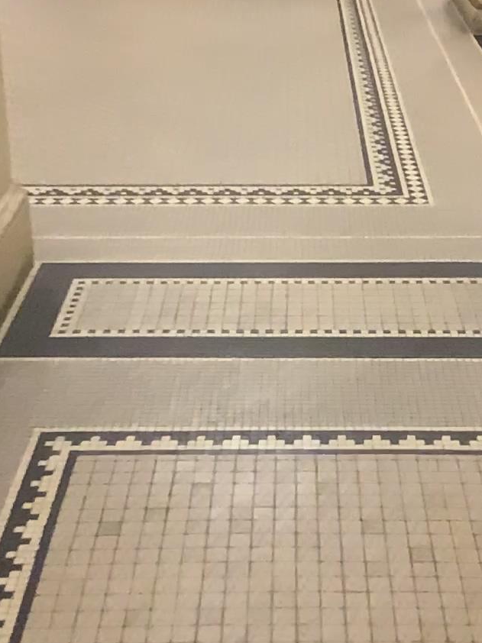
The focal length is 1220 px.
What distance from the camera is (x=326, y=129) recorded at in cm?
481

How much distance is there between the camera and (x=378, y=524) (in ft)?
8.19

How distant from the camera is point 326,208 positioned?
411 cm

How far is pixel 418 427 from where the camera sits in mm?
2825

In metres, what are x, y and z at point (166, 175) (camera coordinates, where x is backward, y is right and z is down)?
(-4.41, -0.27, -0.53)

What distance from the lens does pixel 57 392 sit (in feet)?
9.82

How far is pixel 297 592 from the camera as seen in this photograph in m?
2.31

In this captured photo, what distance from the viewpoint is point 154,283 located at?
357cm

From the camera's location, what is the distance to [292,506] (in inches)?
101

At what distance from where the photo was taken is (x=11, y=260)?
3616mm
